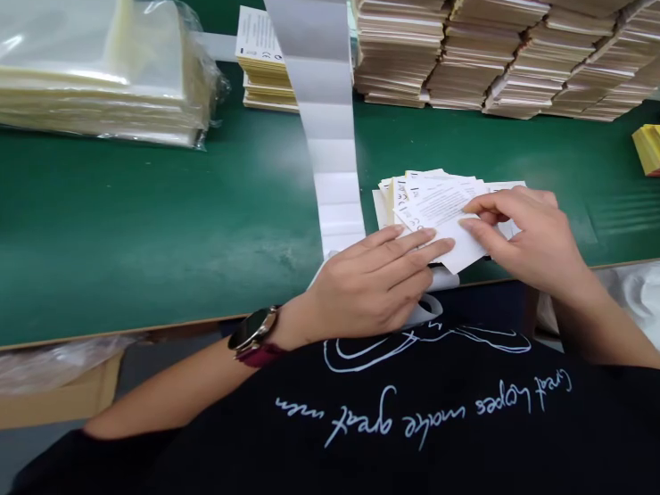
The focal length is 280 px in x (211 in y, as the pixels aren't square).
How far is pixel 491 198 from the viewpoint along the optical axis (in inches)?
7.34

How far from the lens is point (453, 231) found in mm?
221

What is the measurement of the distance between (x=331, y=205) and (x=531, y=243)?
19.7 centimetres

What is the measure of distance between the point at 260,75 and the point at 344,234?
0.657ft

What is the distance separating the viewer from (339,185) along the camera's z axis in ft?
0.955

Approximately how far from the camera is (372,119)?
1.013 feet

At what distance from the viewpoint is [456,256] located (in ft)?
0.722

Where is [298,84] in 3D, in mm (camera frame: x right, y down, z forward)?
(-24, -156, 205)

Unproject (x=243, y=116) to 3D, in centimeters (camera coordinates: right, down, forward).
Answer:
(-8.7, -18.1, 31.8)

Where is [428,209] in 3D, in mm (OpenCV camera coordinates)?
(81, -42, 225)

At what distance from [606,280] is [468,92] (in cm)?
48.4

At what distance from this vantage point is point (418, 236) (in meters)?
0.210

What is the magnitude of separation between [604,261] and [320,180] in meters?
0.375

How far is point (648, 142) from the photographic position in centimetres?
26.5

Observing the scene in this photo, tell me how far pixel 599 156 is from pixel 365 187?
1.144 feet

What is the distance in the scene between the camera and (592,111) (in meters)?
0.277

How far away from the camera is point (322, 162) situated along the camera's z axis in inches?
11.05

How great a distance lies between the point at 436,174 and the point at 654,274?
0.429 meters
